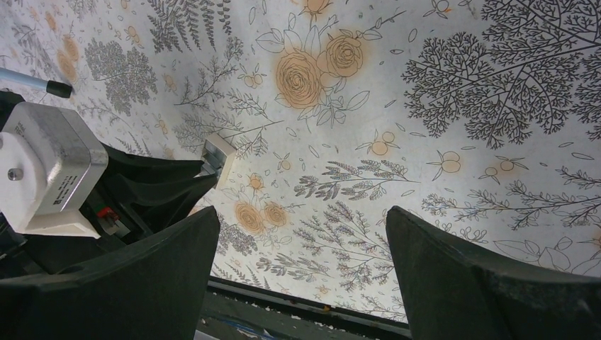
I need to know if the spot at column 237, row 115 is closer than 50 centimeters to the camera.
yes
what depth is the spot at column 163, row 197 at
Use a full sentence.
The spot at column 163, row 197 lies at roughly 22.6 centimeters from the camera.
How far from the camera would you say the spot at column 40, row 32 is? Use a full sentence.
Relative to the camera, the spot at column 40, row 32 sits at a depth of 40.1 centimeters.
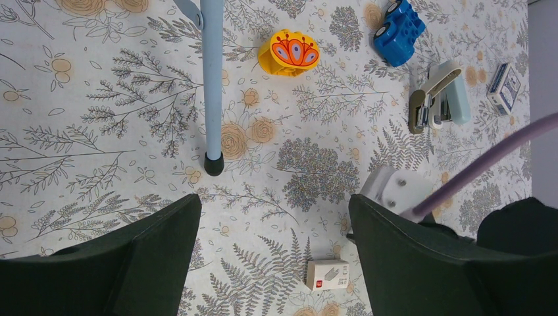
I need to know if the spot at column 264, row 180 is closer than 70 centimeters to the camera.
yes
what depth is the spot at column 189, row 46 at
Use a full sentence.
The spot at column 189, row 46 lies at roughly 28.4 centimeters from the camera.
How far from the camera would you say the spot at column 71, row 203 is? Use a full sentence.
Relative to the camera, the spot at column 71, row 203 sits at a depth of 23.5 centimeters.
